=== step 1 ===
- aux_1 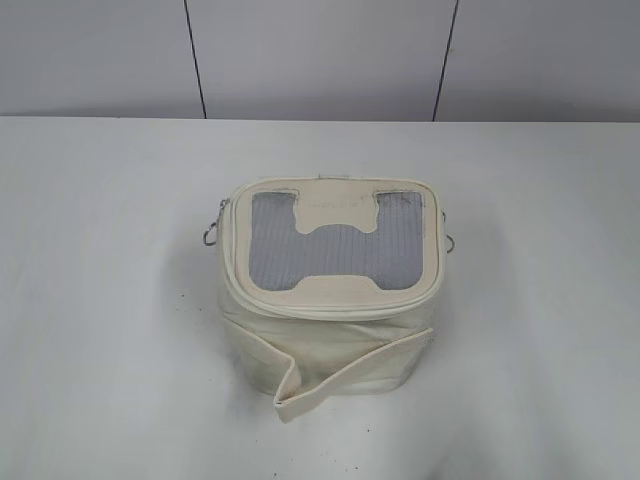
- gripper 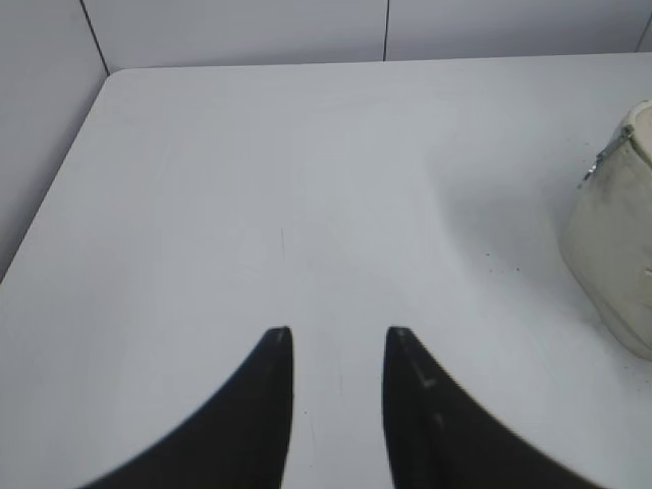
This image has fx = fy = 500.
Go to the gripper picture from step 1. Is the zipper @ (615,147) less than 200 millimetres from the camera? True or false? False
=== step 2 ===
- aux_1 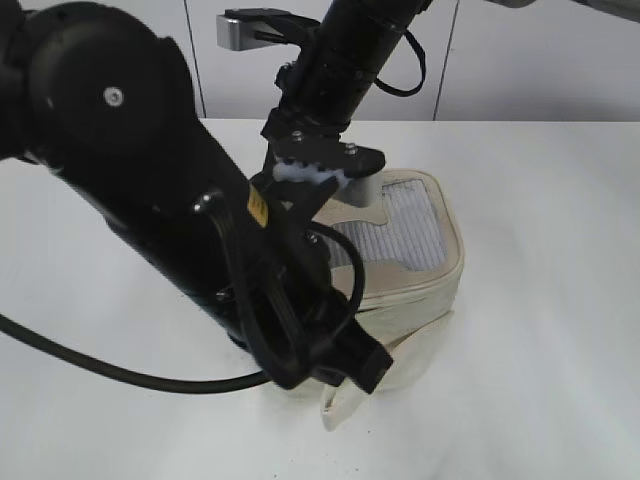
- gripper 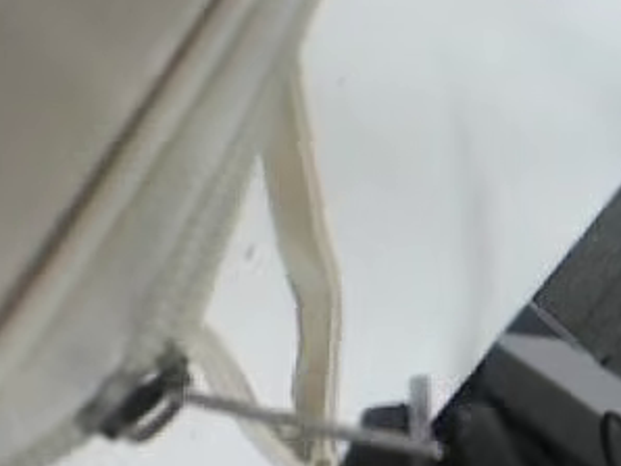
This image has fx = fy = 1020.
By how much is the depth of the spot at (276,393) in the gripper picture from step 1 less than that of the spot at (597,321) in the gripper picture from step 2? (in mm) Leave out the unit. 989
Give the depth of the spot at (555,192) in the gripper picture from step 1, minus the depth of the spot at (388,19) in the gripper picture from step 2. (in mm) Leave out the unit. 237
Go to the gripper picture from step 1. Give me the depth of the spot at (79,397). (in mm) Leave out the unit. 373
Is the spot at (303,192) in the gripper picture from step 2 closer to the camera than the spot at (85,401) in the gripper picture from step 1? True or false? True
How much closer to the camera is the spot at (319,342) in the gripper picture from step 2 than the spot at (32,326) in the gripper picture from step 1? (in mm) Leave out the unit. 148
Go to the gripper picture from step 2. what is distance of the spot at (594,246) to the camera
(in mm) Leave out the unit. 1083
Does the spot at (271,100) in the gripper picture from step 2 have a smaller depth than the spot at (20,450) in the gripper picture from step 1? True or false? True
